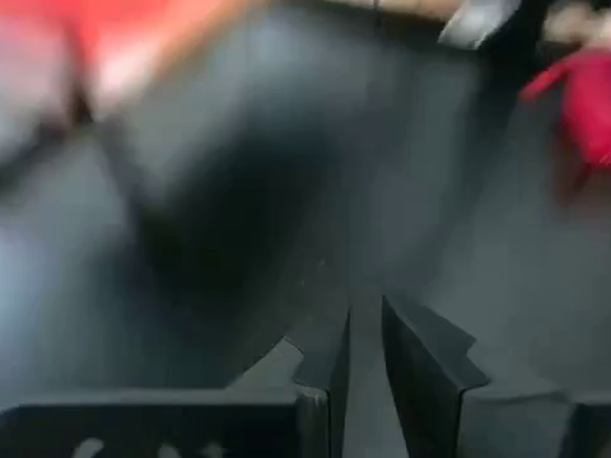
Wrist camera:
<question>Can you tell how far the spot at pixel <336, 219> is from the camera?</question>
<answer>34.4 cm.</answer>
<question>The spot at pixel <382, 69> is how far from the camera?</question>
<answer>47.8 cm.</answer>
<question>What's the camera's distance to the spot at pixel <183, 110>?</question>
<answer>44.1 cm.</answer>
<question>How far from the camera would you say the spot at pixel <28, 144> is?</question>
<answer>41.5 cm.</answer>
